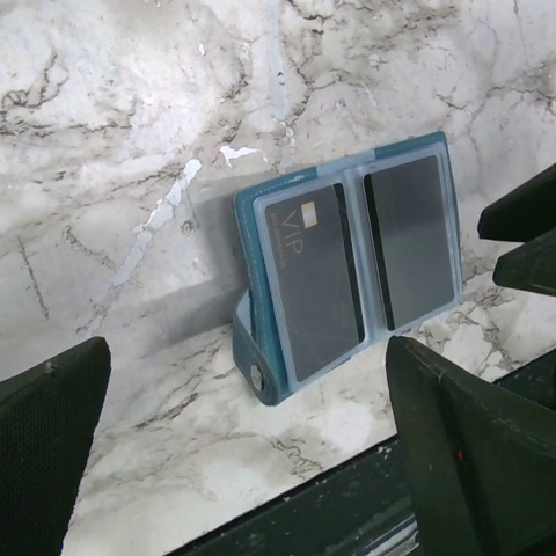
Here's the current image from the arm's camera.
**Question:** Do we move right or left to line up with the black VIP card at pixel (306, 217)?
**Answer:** Right

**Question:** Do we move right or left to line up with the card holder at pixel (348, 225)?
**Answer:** Right

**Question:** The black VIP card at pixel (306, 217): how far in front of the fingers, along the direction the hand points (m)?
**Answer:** About 0.091 m

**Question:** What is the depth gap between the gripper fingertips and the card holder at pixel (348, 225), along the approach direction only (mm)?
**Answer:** About 102 mm

